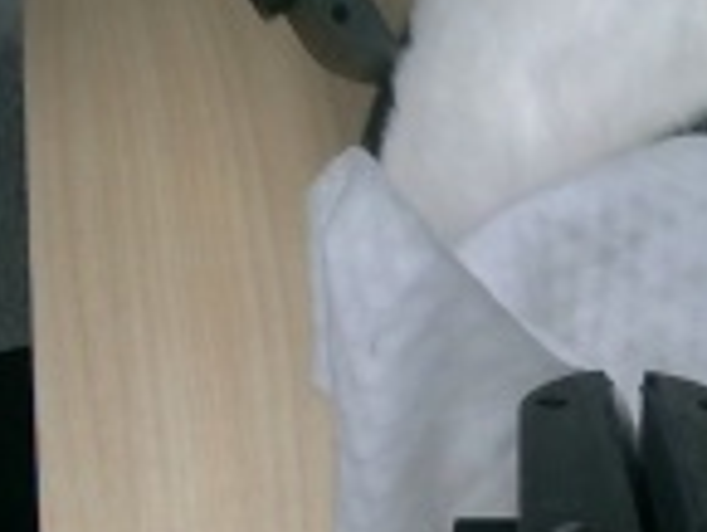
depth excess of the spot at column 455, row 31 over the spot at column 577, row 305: 1.6 in
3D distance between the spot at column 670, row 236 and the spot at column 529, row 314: 0.7 in
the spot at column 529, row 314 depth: 4.8 in
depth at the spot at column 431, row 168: 6.3 in
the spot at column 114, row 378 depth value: 10.0 in
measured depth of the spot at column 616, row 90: 5.4 in
